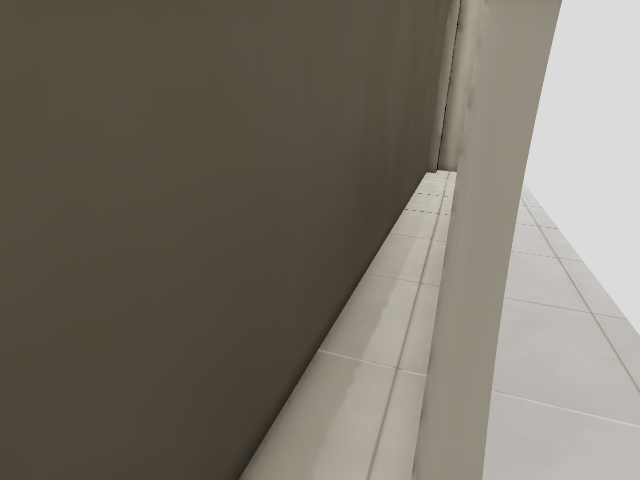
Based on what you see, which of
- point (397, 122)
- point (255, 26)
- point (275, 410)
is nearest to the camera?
point (255, 26)

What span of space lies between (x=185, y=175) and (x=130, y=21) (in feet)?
0.285

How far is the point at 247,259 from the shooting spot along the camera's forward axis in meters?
0.354

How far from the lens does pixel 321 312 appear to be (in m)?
0.613

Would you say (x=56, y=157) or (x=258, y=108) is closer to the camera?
(x=56, y=157)

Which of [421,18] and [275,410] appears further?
[421,18]

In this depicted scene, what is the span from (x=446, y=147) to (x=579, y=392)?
201.2 centimetres

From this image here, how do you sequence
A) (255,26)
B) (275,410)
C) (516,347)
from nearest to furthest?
1. (255,26)
2. (275,410)
3. (516,347)

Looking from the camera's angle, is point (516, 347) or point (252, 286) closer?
point (252, 286)

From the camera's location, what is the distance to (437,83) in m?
2.111

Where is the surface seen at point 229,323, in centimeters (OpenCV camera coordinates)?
(-7.4, 6.8, 34.0)

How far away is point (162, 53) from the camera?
0.221m

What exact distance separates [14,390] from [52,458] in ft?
0.151

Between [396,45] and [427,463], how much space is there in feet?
3.023

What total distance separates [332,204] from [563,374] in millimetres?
414

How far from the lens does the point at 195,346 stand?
0.971 ft

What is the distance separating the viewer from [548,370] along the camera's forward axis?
1.995ft

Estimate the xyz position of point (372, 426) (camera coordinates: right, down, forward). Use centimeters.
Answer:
(6.1, 21.7, 48.5)

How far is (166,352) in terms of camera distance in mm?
264

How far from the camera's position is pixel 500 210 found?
2.4cm

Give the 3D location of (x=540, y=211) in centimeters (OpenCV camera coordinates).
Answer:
(83.5, -10.8, 157.5)

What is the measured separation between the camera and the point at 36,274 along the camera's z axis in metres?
0.171

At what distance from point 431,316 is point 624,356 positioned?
0.297 meters
